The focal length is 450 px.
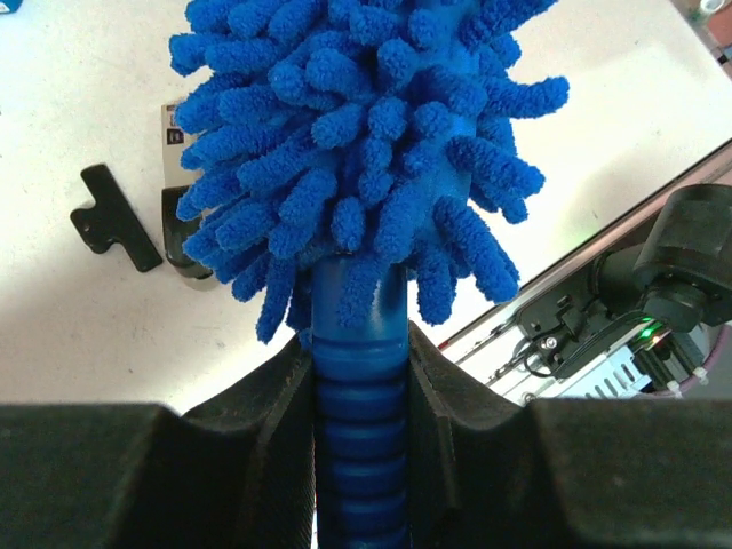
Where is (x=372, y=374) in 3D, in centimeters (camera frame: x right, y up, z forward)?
(0.1, -2.5, 11.1)

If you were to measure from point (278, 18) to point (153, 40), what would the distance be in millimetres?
376

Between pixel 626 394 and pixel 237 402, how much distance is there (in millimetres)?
410

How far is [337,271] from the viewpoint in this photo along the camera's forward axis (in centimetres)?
11.2

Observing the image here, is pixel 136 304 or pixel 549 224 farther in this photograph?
pixel 549 224

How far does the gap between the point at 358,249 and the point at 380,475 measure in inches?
2.18

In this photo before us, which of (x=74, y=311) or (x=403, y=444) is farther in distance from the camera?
(x=74, y=311)

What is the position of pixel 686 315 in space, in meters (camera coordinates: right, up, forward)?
(0.208, -0.027, 0.288)

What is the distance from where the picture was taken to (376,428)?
0.110 m

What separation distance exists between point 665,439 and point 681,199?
0.332m

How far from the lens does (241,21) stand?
0.350 ft

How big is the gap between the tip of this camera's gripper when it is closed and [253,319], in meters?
0.245

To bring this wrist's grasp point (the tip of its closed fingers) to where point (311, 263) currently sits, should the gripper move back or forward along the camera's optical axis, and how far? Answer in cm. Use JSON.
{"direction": "back", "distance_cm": 3.2}

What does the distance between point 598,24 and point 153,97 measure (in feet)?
1.433

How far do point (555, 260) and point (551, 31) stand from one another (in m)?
0.231

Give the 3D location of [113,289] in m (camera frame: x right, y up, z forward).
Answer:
(-0.209, -0.013, 0.369)

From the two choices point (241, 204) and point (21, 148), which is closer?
point (241, 204)

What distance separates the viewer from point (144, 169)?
15.18 inches

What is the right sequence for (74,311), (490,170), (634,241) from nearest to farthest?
1. (490,170)
2. (74,311)
3. (634,241)

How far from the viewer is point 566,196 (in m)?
0.418

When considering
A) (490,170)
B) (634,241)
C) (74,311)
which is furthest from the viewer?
(634,241)

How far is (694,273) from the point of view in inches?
10.65

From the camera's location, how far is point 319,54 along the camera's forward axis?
3.77 inches

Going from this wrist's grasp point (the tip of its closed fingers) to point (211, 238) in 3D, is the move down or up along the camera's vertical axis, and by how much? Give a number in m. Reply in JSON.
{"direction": "up", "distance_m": 0.027}

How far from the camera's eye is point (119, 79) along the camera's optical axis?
1.296 ft

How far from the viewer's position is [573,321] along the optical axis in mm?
387

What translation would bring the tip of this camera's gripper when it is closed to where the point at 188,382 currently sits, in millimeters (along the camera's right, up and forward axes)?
(-143, -70, 215)
